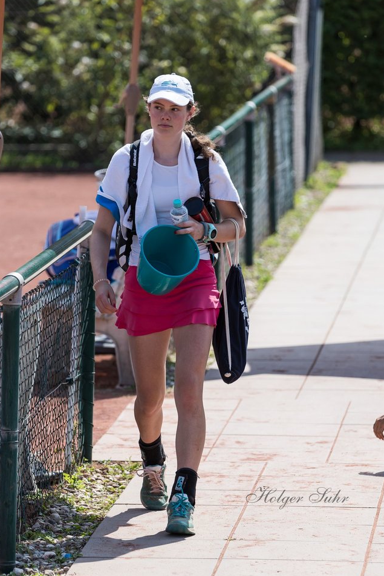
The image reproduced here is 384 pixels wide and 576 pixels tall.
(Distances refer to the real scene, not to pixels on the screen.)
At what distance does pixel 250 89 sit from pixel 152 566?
2239 cm

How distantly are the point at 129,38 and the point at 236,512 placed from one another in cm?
2218

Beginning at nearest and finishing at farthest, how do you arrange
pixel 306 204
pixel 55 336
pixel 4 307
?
pixel 4 307, pixel 55 336, pixel 306 204

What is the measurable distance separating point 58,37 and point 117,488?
21857 mm

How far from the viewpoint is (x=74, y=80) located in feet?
106

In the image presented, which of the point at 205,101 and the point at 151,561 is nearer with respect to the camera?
the point at 151,561

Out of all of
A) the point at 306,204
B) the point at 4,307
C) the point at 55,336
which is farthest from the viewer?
the point at 306,204

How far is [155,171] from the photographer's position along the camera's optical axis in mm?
9486

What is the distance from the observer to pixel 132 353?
32.2ft

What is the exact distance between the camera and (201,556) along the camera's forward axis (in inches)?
357

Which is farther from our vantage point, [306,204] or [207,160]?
[306,204]

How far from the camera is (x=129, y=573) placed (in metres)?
8.80

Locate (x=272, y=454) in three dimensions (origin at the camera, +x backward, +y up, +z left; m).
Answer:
(-11.60, -0.77, -0.37)

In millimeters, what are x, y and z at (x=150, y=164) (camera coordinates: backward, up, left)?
(-9470, 466, 157)

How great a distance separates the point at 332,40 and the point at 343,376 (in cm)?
2017

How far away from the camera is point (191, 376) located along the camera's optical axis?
9.52 m

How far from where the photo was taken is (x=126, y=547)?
9.33 metres

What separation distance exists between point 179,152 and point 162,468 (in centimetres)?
140

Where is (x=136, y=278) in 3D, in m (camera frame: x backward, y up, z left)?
(-9.52, 0.04, 0.21)

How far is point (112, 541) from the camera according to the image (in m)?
9.49

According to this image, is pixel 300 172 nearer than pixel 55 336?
No

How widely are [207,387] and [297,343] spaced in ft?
6.54

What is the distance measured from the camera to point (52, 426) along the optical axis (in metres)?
10.6
